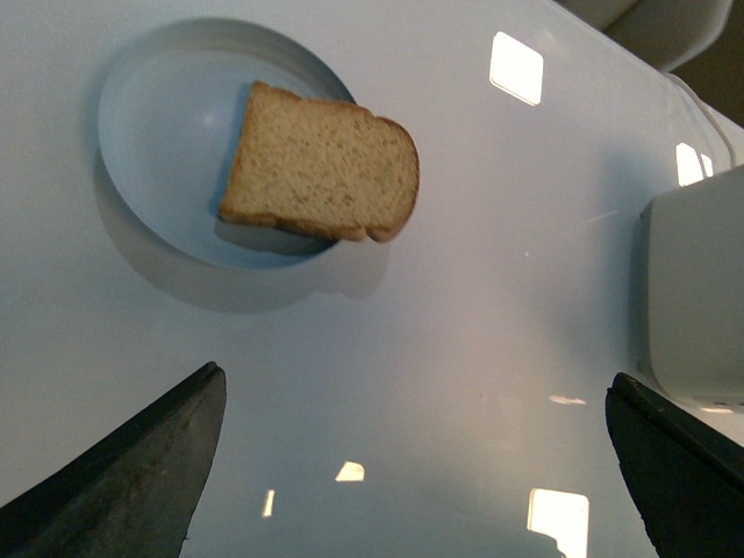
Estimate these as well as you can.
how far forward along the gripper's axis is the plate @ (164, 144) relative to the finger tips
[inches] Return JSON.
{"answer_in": 10.2}
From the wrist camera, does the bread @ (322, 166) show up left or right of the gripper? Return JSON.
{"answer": "left"}
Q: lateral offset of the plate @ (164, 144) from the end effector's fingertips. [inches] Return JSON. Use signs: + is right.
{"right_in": -6.2}
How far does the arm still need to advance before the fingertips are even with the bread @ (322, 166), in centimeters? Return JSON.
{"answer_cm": 26.7}
